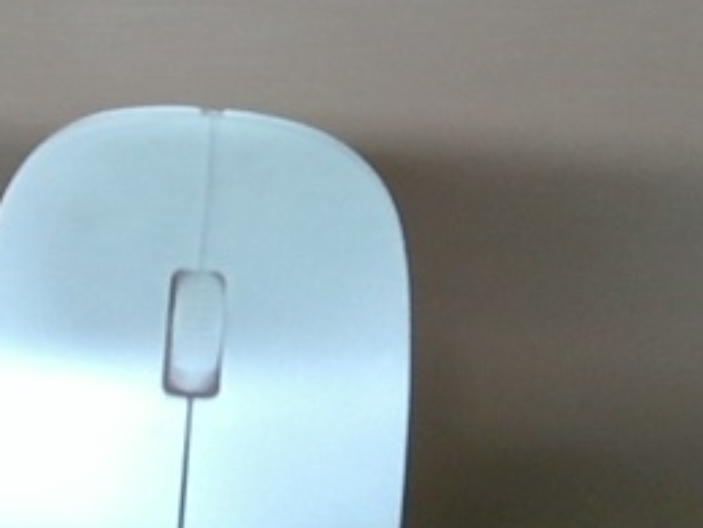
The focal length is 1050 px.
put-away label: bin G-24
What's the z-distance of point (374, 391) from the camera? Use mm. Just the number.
140
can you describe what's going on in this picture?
a pale computer mouse is resting on a plain brownish surface, with its lower part and a bit of its left side cut off by the frame. bright light washes out the lower left of it, and a soft shadow falls on the surface to its right.
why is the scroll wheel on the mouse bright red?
it isn't red, the scroll wheel is a pale whitish colour.
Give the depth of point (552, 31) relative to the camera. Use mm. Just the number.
193
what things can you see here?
just a pale computer mouse with a scroll wheel, on a brownish surface.
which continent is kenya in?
kenya is in africa.
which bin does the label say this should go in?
the label says bin G-24.
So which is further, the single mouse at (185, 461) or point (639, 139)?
point (639, 139)
